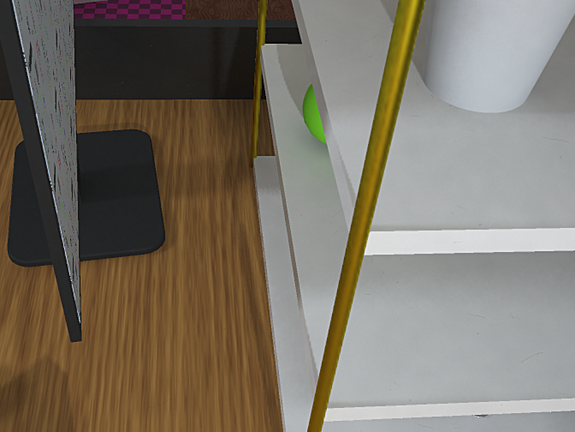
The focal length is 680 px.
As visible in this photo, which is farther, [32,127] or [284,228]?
[284,228]

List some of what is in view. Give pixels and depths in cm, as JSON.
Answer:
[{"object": "monitor", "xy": [50, 145], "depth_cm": 42.1}]

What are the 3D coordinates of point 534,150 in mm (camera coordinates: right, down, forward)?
(133, -35, 372)

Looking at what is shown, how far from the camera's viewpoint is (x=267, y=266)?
0.717m

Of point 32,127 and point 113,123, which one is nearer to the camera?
point 32,127

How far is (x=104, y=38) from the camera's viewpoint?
2.858ft

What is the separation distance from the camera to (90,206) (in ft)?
2.518

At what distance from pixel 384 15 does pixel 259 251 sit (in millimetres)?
347

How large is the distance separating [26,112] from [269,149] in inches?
21.45

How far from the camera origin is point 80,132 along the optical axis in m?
0.879

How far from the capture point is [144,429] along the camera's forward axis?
1.928 ft

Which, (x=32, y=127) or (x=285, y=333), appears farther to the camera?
(x=285, y=333)

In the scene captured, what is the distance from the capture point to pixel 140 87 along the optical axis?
3.050ft

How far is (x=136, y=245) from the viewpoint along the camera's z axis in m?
0.730

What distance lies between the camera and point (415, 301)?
1.623 ft

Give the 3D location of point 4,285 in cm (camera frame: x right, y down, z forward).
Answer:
(-29.4, 7.2, 68.7)

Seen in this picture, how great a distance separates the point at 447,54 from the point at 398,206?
0.104m

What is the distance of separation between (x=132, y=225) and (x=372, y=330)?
371 millimetres
